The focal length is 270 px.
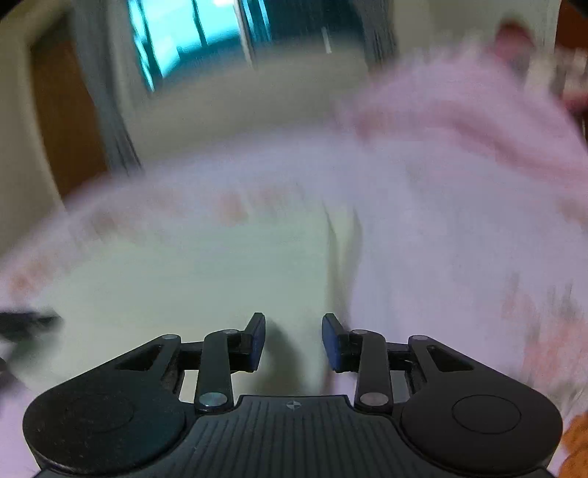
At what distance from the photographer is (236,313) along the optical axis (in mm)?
188

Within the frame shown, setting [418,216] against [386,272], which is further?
[418,216]

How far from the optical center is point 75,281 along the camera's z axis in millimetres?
286

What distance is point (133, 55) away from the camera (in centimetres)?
126.3

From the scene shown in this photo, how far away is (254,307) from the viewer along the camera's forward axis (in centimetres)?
18.9

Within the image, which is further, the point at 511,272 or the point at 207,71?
the point at 207,71

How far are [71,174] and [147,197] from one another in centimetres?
188.6

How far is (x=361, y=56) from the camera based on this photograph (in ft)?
4.158

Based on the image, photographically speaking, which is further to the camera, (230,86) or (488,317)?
(230,86)

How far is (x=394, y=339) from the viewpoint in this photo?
14.5 centimetres

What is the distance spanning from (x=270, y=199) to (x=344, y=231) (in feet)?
0.455

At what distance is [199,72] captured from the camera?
53.47 inches

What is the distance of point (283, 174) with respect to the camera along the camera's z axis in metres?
0.434

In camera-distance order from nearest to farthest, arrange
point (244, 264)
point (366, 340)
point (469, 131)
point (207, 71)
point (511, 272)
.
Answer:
point (366, 340)
point (511, 272)
point (244, 264)
point (469, 131)
point (207, 71)

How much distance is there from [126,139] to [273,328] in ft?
6.379

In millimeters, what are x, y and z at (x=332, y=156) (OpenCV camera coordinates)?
(73, -177, 470)

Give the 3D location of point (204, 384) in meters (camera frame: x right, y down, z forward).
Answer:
(-0.023, 0.034, 0.062)

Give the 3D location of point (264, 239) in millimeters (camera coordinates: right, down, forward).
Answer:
(-27, -14, 266)

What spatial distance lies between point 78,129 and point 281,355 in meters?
2.292

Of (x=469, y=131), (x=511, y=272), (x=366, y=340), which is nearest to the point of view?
(x=366, y=340)

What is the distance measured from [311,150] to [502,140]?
37.6cm

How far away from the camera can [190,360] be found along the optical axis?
8.5 cm

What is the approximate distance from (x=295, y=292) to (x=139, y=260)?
20.8cm
